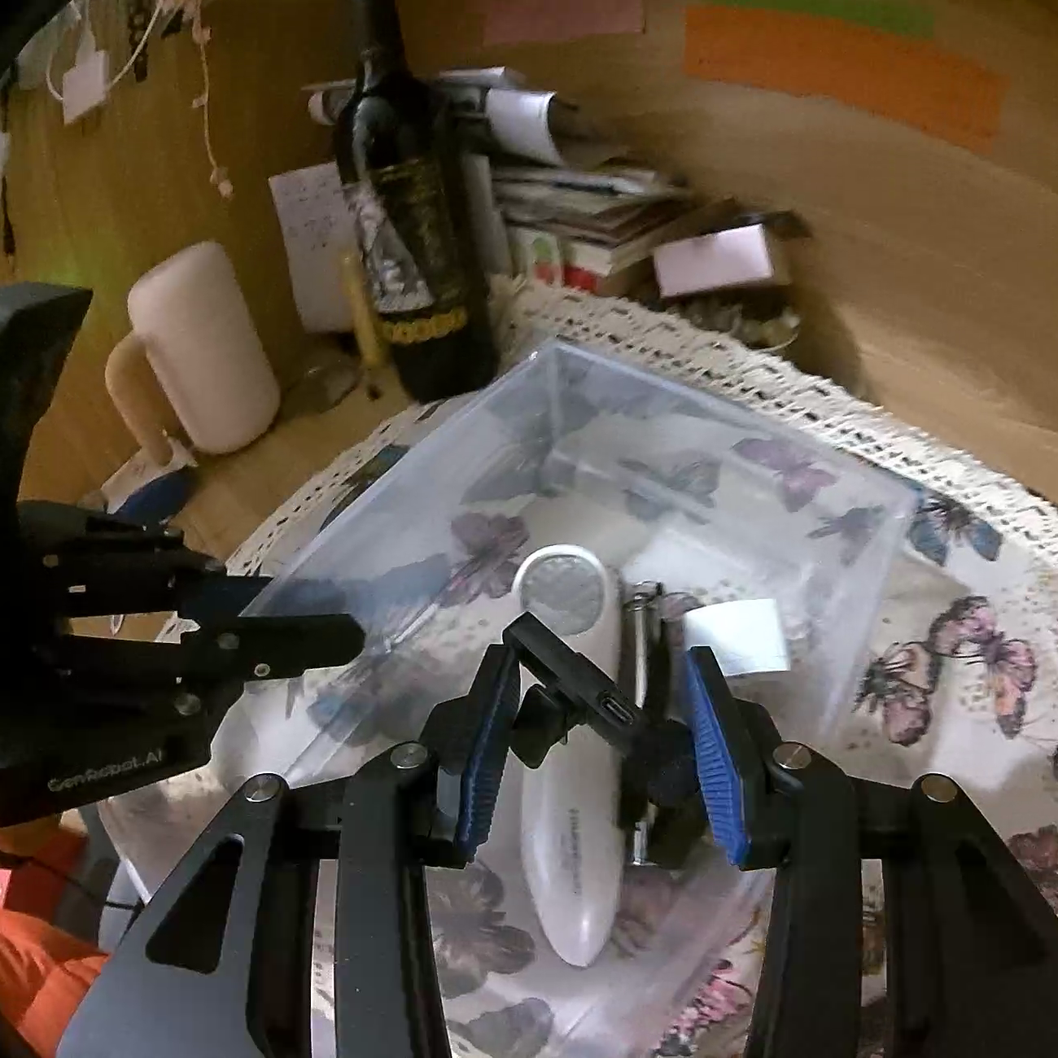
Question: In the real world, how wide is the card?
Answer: roughly 35 millimetres

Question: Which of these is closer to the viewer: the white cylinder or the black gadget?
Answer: the black gadget

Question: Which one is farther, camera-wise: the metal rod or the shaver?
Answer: the metal rod

